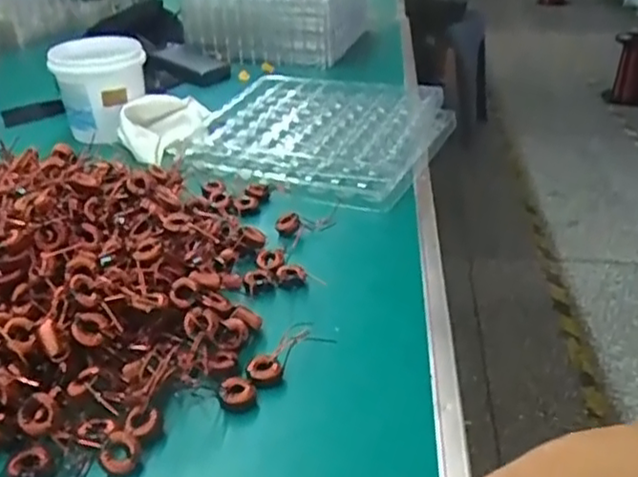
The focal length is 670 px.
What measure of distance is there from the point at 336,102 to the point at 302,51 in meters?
0.263

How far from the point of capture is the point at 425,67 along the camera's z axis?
2.347 meters

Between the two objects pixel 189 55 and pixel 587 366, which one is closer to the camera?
pixel 189 55

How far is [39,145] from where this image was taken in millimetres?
991

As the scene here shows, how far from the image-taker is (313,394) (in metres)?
0.533

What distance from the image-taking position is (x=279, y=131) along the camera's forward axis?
88.7cm

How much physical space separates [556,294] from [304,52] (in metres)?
1.002

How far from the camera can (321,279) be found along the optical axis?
604 mm

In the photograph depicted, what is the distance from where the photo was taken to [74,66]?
2.925 feet

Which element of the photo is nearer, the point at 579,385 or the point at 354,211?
the point at 354,211

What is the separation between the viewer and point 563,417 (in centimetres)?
141.2

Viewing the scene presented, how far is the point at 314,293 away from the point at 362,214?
0.166m

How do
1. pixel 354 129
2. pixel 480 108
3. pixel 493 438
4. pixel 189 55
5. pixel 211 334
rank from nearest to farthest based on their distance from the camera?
1. pixel 211 334
2. pixel 354 129
3. pixel 189 55
4. pixel 493 438
5. pixel 480 108

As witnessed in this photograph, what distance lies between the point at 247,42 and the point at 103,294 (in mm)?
780

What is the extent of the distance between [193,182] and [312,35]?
0.471m

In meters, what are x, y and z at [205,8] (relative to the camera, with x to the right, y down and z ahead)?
(-0.197, -0.402, 1.176)

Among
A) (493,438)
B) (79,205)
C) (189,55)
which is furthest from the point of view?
(493,438)

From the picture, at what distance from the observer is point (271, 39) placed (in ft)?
3.850

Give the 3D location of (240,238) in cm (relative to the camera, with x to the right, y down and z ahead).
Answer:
(-7.6, 0.0, 65.4)

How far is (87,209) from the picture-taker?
0.613 meters

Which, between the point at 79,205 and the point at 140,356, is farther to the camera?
the point at 79,205

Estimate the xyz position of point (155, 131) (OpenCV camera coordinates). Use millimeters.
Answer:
(-222, -146, 914)

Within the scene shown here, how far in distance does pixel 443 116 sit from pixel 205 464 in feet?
2.041
